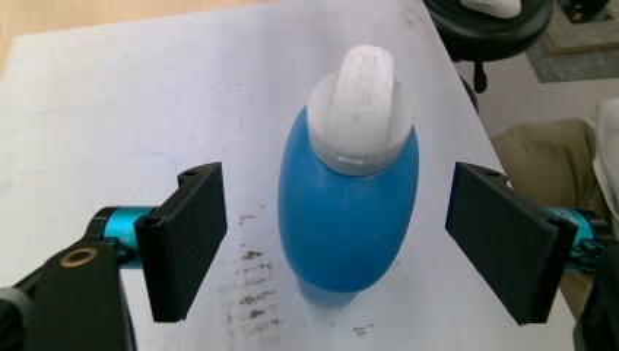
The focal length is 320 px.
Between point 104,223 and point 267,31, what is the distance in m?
0.35

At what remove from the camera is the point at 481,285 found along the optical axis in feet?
0.82

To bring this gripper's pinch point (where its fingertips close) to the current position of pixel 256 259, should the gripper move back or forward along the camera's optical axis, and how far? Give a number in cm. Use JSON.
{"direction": "forward", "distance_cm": 14.9}

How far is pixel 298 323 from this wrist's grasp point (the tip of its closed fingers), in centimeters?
16.7

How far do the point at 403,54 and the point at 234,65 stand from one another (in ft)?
0.62

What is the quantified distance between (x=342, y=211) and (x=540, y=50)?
1.59m

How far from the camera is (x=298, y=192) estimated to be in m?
0.11

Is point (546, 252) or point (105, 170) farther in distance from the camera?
point (105, 170)

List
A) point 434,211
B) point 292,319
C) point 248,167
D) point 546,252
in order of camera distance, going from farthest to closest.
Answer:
point 248,167
point 434,211
point 292,319
point 546,252

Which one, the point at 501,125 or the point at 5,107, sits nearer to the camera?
the point at 5,107

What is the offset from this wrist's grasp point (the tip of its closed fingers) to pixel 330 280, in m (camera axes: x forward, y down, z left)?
(0.000, 0.030, 0.002)

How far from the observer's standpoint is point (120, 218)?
0.08m

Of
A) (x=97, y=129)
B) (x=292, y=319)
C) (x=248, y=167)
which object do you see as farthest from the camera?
(x=97, y=129)

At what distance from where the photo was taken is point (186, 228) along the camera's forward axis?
0.08 meters

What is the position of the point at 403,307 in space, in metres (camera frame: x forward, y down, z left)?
(0.245, 0.102, -0.073)

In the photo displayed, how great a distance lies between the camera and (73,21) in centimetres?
39.5

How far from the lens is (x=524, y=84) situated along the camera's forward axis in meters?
1.20

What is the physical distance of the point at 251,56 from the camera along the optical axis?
35.8 cm

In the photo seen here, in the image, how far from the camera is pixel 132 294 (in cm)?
25.3

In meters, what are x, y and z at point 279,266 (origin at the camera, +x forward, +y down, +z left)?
(0.259, 0.075, 0.025)

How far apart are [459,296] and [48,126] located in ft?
1.38

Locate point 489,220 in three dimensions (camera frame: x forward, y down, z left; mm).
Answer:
(86, 12, -49)

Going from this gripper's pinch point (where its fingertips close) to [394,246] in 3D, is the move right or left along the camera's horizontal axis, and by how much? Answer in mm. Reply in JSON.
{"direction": "right", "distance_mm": 20}

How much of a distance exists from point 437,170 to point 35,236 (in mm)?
363

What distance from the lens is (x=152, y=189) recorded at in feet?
0.96

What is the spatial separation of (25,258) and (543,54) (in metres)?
1.65

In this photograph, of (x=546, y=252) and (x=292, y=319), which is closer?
(x=546, y=252)
